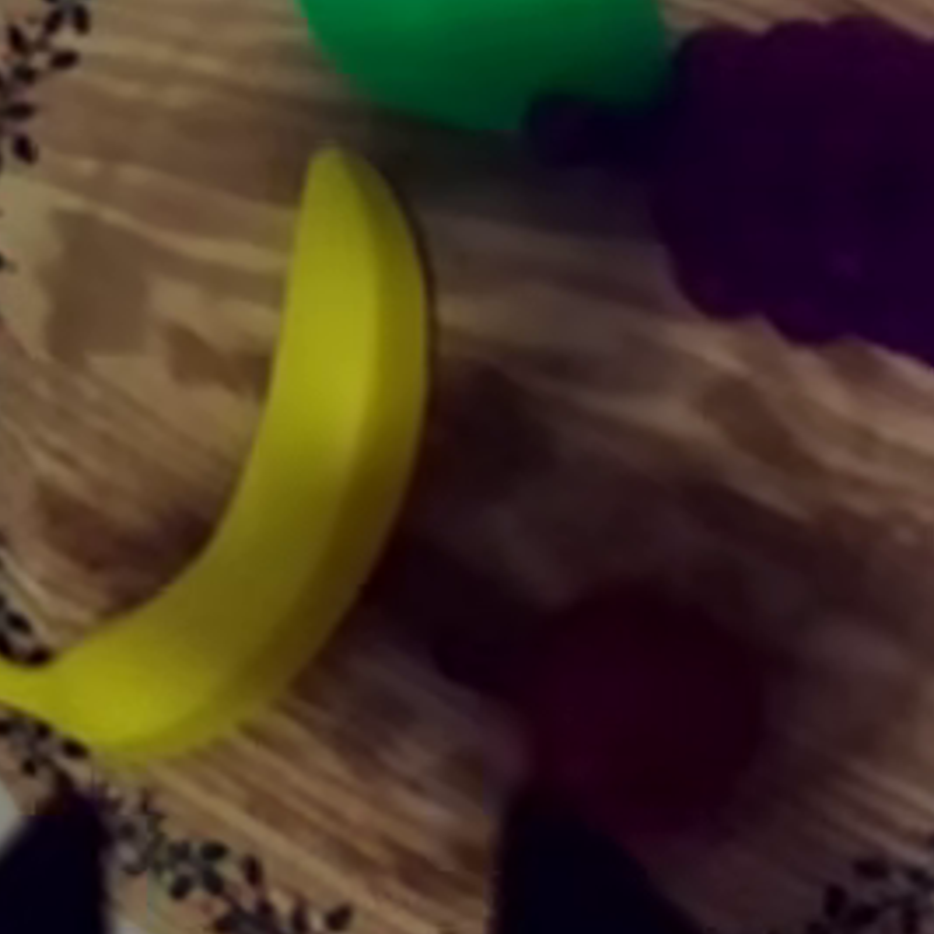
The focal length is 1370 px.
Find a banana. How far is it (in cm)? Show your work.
Location: (187, 662)
Endpoints: (87, 746), (418, 256)
Size in pixels = sqrt((418 - 87)^2 + (746 - 256)^2) = 591 px
Physical size ≈ 12.5 cm
Depth = focal length * physical size / size in pixels = 1370 * 12.5 / 591 = 29.0 cm
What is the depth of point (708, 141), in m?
0.216
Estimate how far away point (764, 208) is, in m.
0.212
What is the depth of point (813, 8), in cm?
24.6
